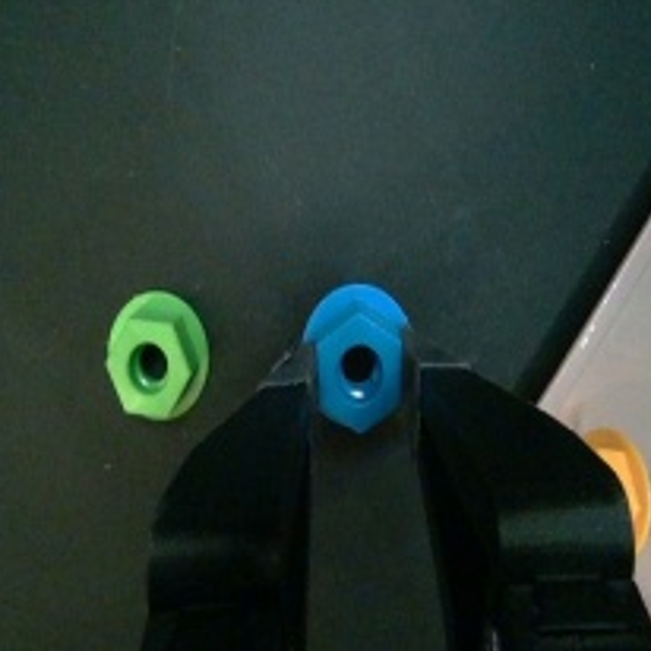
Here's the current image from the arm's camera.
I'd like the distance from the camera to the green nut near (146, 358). 6.7 inches
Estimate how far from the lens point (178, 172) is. 6.6 inches
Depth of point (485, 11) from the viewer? 6.4 inches
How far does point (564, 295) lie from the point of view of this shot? 6.9 inches
